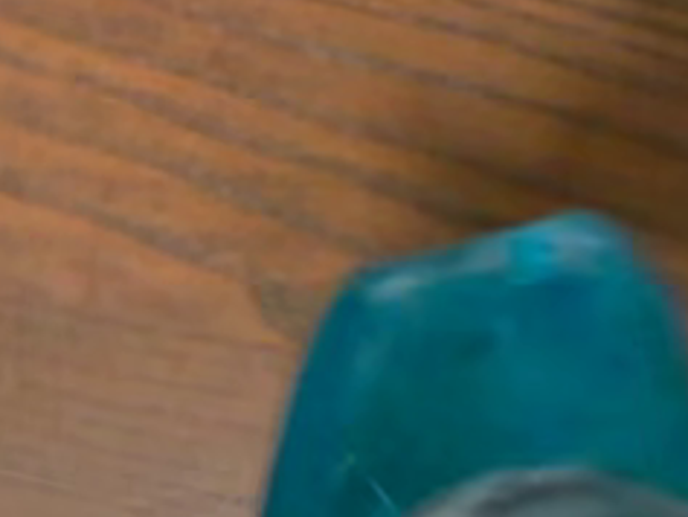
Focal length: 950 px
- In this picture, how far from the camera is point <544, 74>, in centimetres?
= 20.2
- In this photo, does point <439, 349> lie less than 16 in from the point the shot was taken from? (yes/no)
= yes
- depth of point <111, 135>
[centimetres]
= 20.6
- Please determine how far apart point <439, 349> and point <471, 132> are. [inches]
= 1.9
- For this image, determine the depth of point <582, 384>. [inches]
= 7.4
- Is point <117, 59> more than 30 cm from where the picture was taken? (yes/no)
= no
